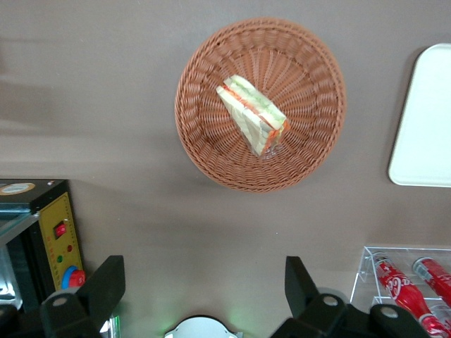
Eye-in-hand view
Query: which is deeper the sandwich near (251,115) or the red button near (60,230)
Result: The red button.
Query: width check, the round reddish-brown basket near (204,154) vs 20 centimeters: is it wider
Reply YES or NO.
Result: YES.
